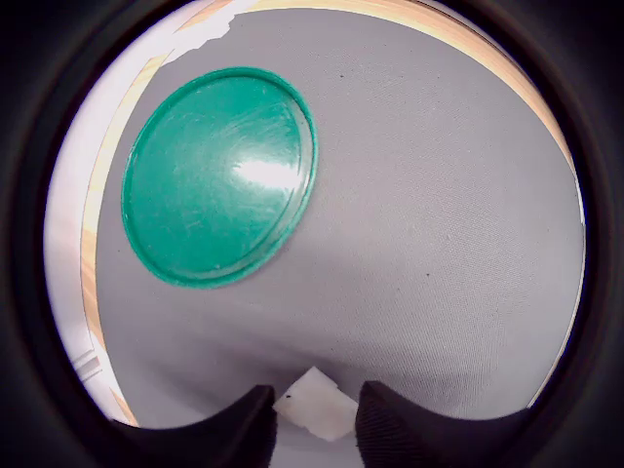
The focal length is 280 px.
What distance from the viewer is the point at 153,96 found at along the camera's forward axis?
0.092 m

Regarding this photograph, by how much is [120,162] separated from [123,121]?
0.032 metres

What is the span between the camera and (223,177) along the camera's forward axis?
0.282 ft

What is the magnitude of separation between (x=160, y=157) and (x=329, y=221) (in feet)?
0.238

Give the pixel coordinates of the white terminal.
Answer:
(314, 406)

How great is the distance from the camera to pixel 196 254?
0.286 ft

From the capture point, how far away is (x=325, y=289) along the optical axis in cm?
8.8

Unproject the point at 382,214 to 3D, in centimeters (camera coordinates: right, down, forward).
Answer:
(2.1, -0.8, 8.6)

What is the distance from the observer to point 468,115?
3.21 inches

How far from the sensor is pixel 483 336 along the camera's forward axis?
0.083 m

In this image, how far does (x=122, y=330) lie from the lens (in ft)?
0.317

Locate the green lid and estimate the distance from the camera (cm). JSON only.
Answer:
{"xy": [219, 175], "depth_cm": 8.6}

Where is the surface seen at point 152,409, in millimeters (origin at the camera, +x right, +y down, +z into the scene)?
(-108, 112, 99)

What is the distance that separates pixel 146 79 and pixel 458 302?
0.200m

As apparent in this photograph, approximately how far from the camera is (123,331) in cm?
9.7

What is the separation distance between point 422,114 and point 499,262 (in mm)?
65
